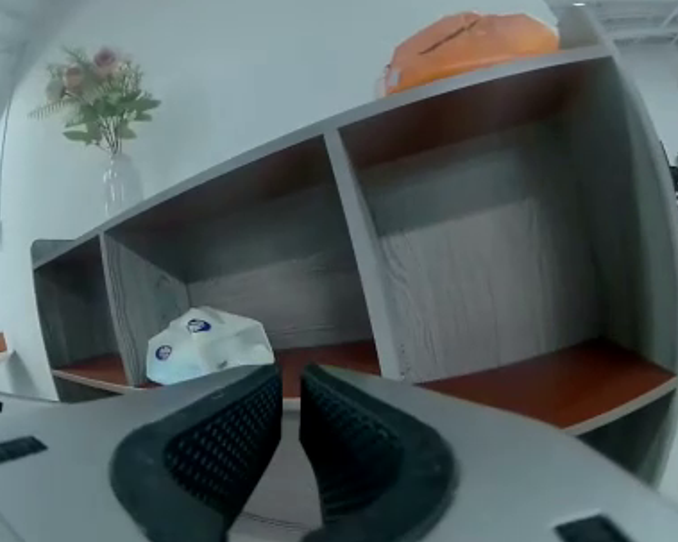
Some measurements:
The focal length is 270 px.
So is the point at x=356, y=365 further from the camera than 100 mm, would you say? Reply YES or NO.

YES

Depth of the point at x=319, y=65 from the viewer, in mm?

302 mm

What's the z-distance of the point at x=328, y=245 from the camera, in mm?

335 mm

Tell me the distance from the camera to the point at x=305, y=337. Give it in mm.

356 mm

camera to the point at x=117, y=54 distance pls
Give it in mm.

235 mm

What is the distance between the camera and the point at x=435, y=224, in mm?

306 mm

